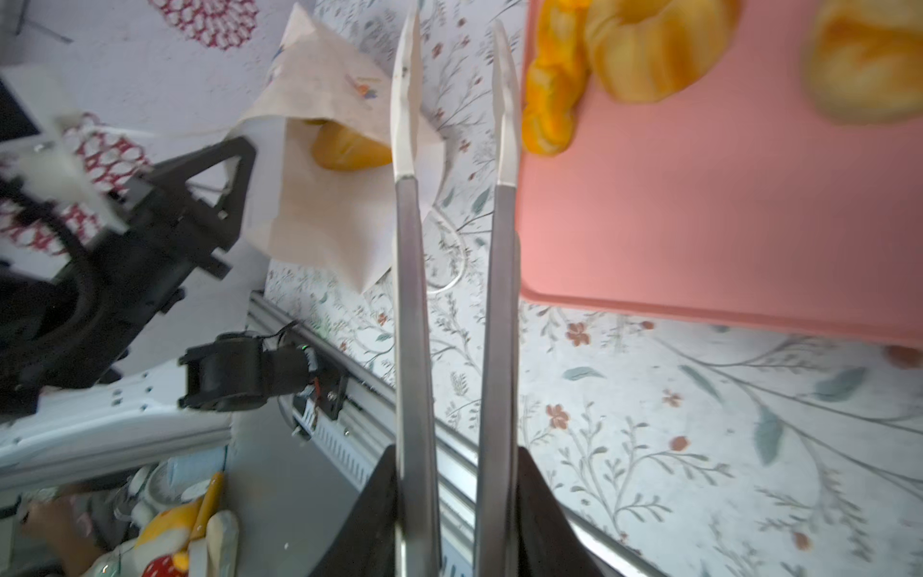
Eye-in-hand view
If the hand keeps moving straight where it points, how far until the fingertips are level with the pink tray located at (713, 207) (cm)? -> 13.5
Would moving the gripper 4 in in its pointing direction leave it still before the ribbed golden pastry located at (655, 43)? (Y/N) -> Y
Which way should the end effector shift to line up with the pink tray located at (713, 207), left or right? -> right
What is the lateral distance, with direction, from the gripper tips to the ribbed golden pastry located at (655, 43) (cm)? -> 11.9 right
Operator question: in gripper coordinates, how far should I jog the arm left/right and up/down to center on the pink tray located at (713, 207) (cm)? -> 16.1 right, 3.6 up
